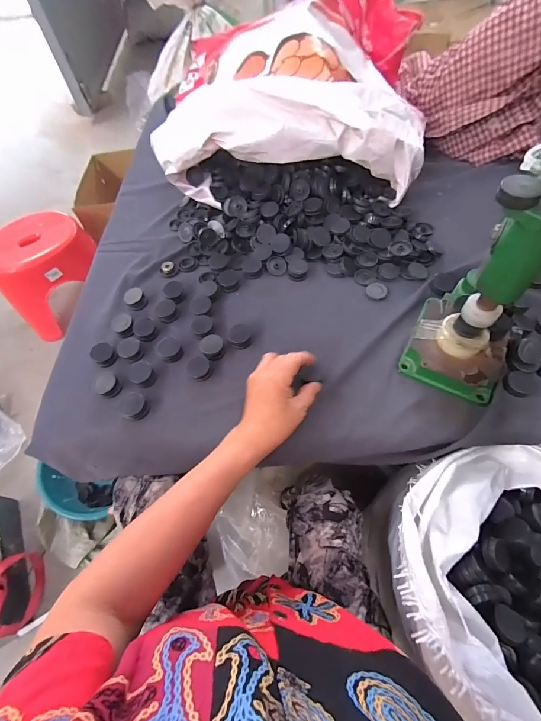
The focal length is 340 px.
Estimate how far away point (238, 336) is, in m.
0.489
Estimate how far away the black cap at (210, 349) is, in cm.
49.2
